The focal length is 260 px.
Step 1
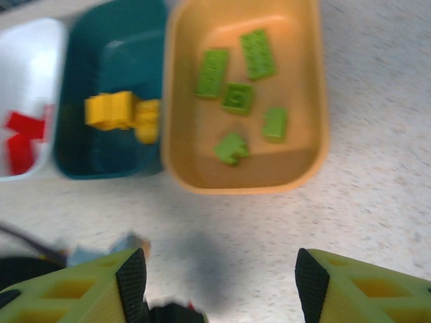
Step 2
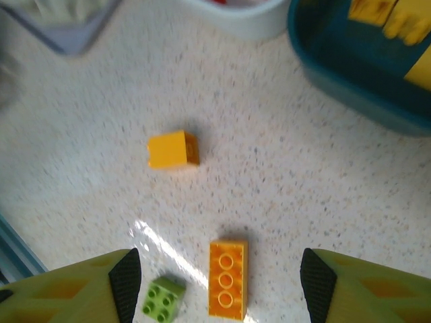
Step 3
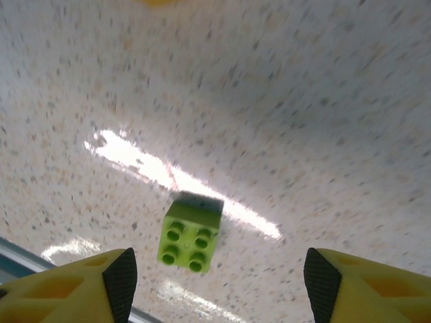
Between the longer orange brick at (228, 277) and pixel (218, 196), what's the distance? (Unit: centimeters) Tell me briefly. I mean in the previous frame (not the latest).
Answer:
7.5 cm
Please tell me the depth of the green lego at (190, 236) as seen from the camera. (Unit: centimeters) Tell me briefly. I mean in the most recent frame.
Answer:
Looks like 14.8 cm.
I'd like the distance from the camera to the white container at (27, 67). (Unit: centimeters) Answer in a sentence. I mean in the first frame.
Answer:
It's roughly 46.9 cm from the lens.
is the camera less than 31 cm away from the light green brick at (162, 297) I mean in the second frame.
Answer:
yes
